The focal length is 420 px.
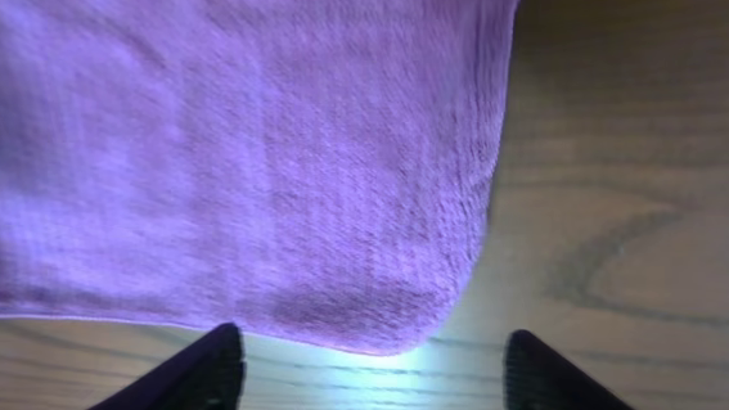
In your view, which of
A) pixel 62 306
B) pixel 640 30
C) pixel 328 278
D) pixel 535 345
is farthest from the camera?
pixel 62 306

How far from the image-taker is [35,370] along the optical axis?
257 mm

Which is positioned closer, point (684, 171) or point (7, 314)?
point (684, 171)

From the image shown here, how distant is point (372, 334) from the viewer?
0.682ft

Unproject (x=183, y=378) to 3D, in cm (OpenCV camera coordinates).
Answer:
(-2.9, 2.8, 6.8)

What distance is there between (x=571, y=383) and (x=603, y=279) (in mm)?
133

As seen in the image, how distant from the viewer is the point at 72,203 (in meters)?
0.222

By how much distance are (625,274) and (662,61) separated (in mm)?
88

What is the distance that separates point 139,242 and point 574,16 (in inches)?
8.96

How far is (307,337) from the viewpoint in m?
0.215

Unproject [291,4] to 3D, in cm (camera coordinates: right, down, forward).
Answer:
(-3.1, -8.5, 17.7)

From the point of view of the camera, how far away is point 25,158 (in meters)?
0.220

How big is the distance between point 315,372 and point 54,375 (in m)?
0.167

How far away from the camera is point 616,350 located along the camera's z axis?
187 mm

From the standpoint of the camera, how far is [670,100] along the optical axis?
0.159 meters

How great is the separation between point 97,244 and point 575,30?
0.251m

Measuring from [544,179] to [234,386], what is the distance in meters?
0.143

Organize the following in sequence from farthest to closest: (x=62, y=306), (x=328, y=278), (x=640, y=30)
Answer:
(x=62, y=306), (x=328, y=278), (x=640, y=30)

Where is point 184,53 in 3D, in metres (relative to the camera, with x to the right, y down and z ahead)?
(-0.082, -0.069, 0.191)

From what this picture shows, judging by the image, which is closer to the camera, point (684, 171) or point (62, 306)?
point (684, 171)

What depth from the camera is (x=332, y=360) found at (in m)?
0.216

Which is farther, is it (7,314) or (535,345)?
(7,314)

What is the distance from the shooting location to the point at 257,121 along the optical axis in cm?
19.2
